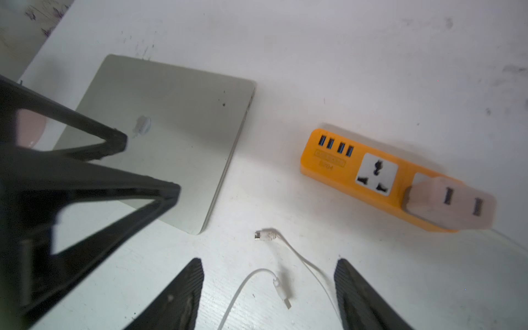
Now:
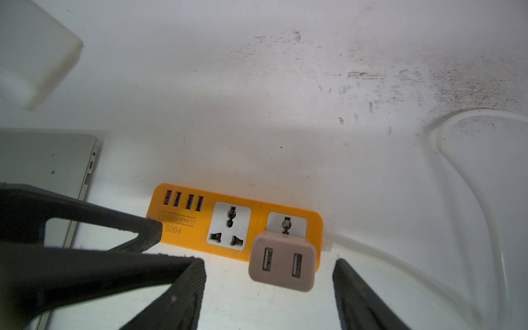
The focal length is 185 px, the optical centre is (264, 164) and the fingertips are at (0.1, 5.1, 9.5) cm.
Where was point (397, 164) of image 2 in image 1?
out of view
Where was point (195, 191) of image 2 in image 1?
[347, 141]
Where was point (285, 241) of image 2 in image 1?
[466, 186]
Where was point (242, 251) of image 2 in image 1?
[387, 197]
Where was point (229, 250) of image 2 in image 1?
[375, 193]
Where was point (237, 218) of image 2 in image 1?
[383, 170]
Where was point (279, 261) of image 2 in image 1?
[460, 200]
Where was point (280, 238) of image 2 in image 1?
[460, 183]
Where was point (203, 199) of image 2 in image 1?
[353, 149]
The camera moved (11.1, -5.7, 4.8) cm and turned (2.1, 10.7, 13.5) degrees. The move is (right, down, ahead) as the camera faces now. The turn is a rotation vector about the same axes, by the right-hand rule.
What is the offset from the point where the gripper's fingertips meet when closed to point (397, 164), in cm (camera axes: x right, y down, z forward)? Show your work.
Match in image 1: out of view, so can't triangulate
Depth by eye ≈ 20.3 cm
Right of the camera = (x − centre x) × depth / focal length = (397 − 264) × 20.3 / 185 = 14.6 cm
Down from the camera = (y − centre y) × depth / focal length = (164 − 164) × 20.3 / 185 = 0.0 cm
Offset = (right, down, depth) − fingertips = (14.6, 0.0, 20.3) − (0.1, 5.1, 9.5) = (14.5, -5.1, 10.8) cm
Would the fingertips close on that exact spot? no
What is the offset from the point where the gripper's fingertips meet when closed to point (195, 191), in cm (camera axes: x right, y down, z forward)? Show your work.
Match in image 1: (347, 141)
Lens distortion: small
With the camera's turn undone = (347, 141) rotated by (-2.1, -10.7, -13.5) degrees = (302, 135)
Parallax in x = 302 − 195 = 107 px
Pixels from centre = 302 − 264 = 38 px
Depth = (focal length × move right − pixels from centre × move ahead) / parallax = (185 × 11.1 − 38 × 4.8) / 107 = (2053.5 − 182.4) / 107 = 1871.1 / 107 = 17.5 cm
Right of the camera ≈ -6.5 cm
Down from the camera ≈ 2.4 cm
Offset = (right, down, depth) − fingertips = (-6.5, 2.4, 17.5) − (0.1, 5.1, 9.5) = (-6.6, -2.7, 8.0) cm
Would the fingertips close on that exact spot? no
